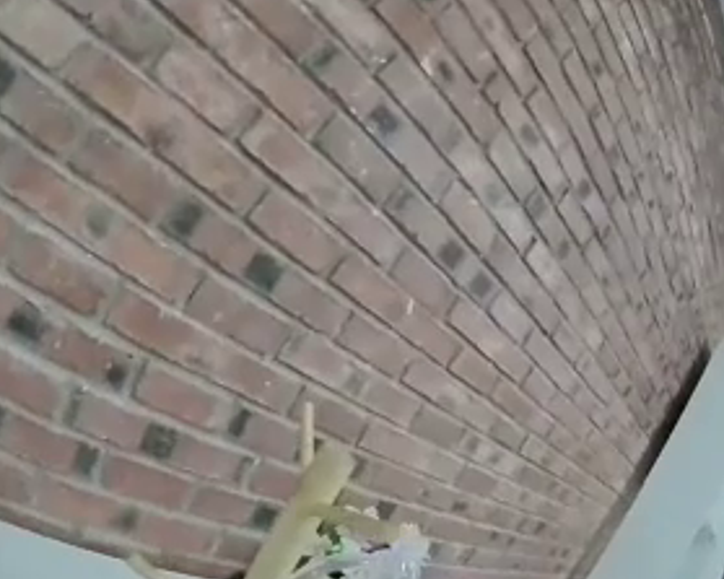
(1) What distance is the point at (180, 144) from the camera at, in cm? Return JSON.
Solution: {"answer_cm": 44.0}
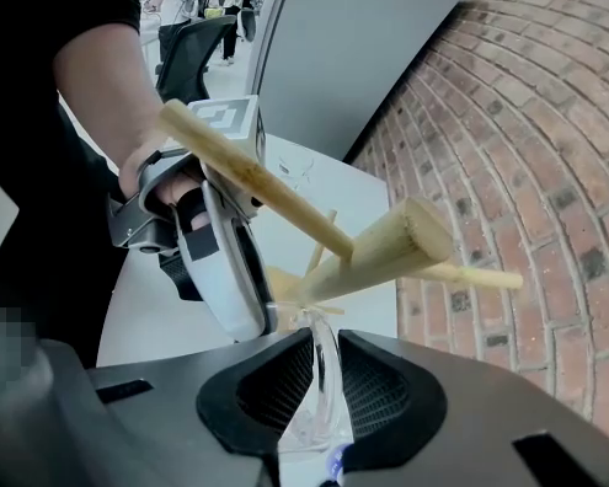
(2) What distance is the point at (159, 250) from the camera at, in cm? Return JSON.
Solution: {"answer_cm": 14.0}
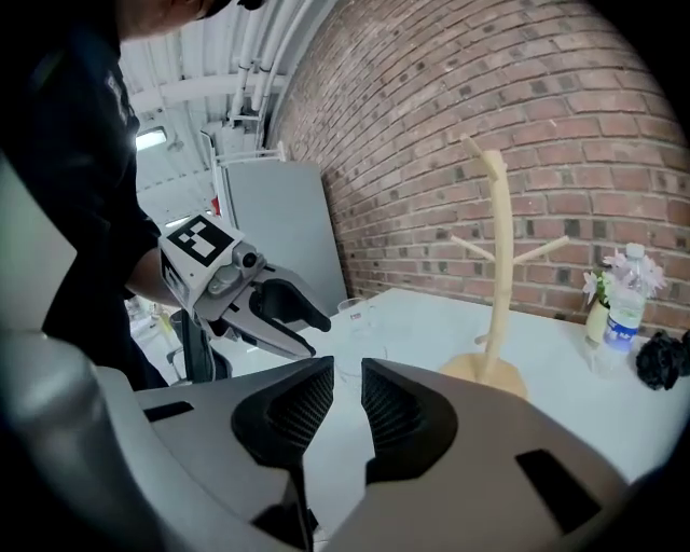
(3) What distance is the point at (280, 334) from the camera at, in cm? Return JSON.
Solution: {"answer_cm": 14.9}
